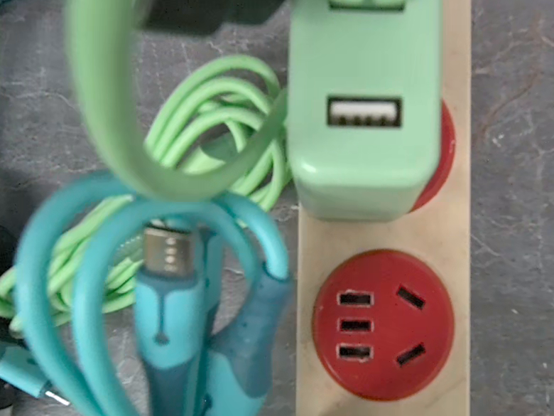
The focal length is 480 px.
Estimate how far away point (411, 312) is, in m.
0.111
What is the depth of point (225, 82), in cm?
13.0
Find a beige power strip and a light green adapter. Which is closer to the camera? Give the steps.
Beige power strip: at (431, 232), depth ≈ 11.5 cm
Light green adapter: at (365, 57), depth ≈ 7.9 cm
Comparison: 7.9 < 11.5
Answer: light green adapter
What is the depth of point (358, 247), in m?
0.114
